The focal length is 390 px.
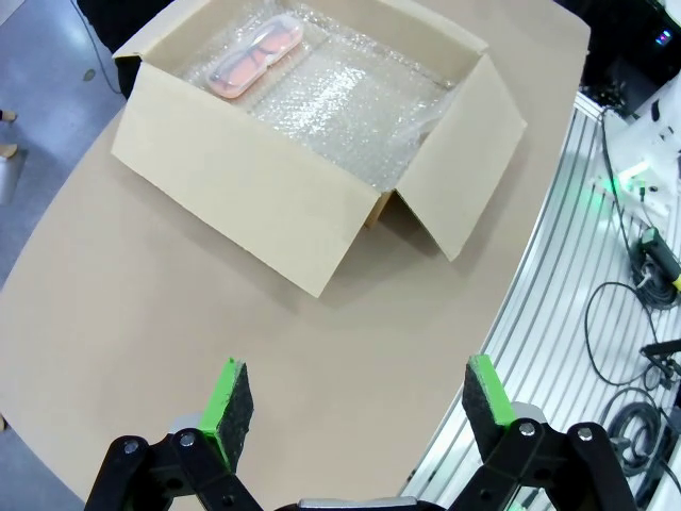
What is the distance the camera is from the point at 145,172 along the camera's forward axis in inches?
16.81

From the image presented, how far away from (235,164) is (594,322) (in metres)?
0.654

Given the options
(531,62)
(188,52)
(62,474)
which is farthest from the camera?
(531,62)

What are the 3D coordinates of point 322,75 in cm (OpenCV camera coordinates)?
(-2.4, -26.3, 50.3)

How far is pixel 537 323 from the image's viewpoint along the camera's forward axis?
595mm

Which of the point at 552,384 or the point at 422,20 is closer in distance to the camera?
the point at 422,20

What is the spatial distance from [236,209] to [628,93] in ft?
7.059

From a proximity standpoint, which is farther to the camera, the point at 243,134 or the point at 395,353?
the point at 395,353

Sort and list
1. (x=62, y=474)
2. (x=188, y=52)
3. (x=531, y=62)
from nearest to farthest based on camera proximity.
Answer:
1. (x=62, y=474)
2. (x=188, y=52)
3. (x=531, y=62)

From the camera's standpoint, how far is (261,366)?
0.413 m

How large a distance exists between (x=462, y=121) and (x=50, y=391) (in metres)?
0.604

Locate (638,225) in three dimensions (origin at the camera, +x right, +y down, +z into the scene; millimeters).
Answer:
(655, -79, 665)

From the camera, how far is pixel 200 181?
1.338 ft

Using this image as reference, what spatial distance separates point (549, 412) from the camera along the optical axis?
1.814 ft

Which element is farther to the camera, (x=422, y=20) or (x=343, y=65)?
(x=343, y=65)

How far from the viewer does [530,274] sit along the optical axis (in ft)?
2.022

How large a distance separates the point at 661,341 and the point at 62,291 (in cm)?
107.1

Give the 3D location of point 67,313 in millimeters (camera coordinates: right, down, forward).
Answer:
(-350, 67, 406)

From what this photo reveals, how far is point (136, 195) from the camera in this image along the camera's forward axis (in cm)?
44.9

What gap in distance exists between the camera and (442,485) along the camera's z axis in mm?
520

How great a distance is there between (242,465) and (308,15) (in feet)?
2.052

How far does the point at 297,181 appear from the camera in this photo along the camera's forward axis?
1.239ft

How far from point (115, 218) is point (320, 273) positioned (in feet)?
0.927
